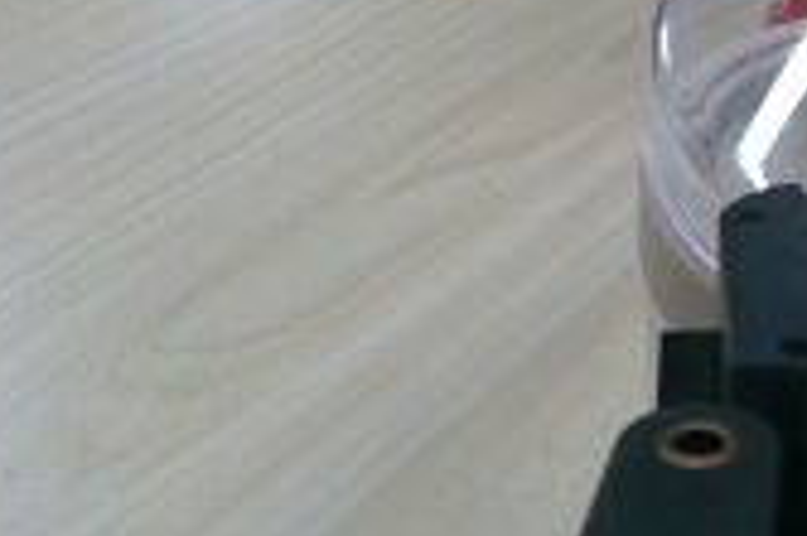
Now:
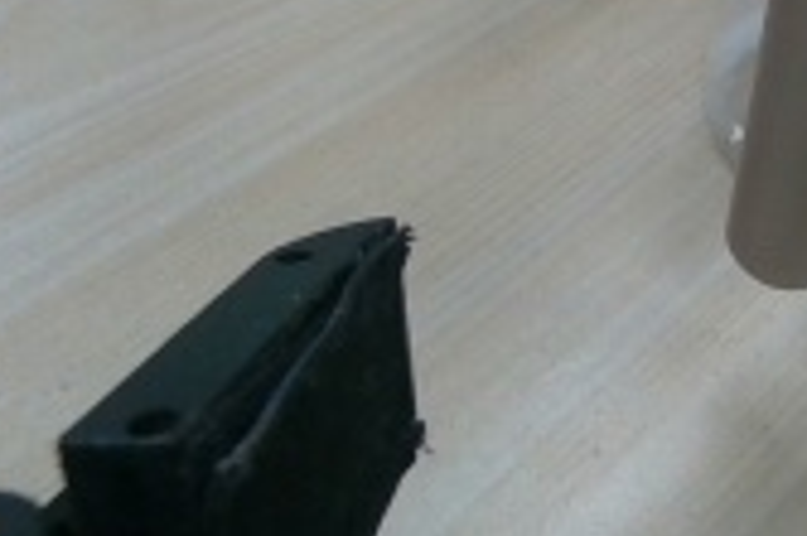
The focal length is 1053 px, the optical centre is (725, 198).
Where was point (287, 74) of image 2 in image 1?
[222, 520]
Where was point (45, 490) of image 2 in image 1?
out of view
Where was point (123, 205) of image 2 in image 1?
out of view
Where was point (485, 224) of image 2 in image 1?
out of view
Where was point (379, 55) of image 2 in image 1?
[318, 482]
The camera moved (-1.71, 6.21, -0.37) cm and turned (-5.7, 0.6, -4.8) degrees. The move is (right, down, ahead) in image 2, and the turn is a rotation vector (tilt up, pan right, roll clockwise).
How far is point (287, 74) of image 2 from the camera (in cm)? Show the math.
In image 1: (222, 520)
Lens distortion: small
Without the rotation = (222, 520) rotated by (5.7, -0.6, 4.8) degrees = (200, 368)
Disparity in y = 368 - 74 = 294 px
Pixels from centre = 368 - 198 = 170 px
Depth = (focal length * move down - pixels from centre * move ahead) / disparity = (1053 * 6.21 - 170 * (-0.37)) / 294 = (6539.13 - (-62.9)) / 294 = 6602.03 / 294 = 22.5 cm
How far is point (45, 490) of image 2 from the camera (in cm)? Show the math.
In image 1: out of view, so can't triangulate
Depth by eye ≈ 15.6 cm
